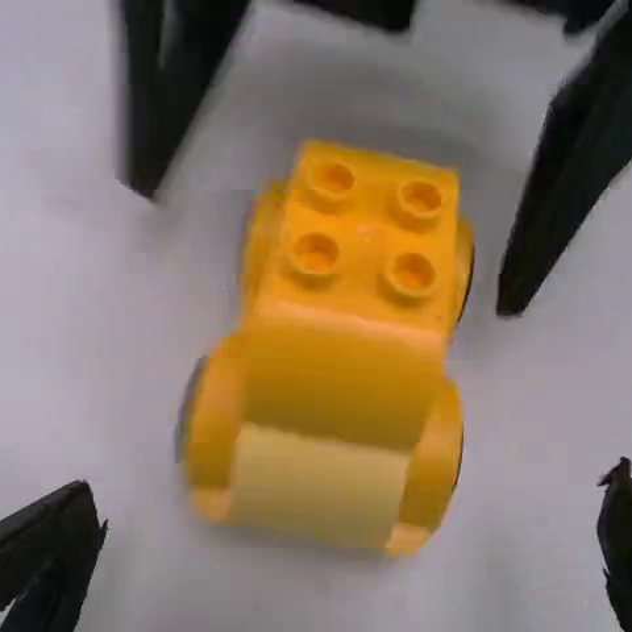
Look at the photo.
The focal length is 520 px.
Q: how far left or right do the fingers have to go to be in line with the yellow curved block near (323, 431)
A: left: 0.5 cm
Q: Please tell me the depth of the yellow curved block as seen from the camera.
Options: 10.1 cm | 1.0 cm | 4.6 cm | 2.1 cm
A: 10.1 cm
